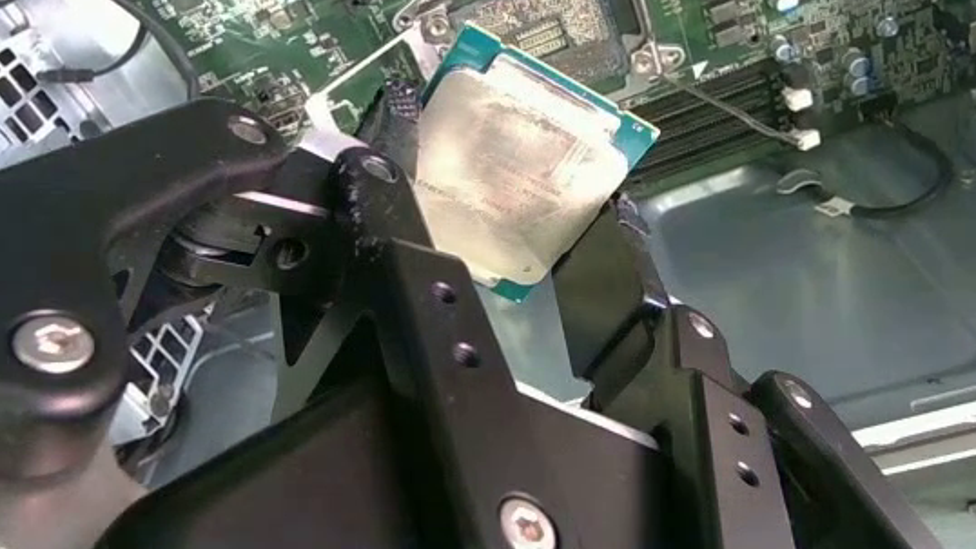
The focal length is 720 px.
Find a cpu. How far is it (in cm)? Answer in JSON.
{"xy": [516, 169], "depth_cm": 14.4}
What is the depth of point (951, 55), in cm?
28.9
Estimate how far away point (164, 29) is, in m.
0.28
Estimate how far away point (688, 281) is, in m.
0.29
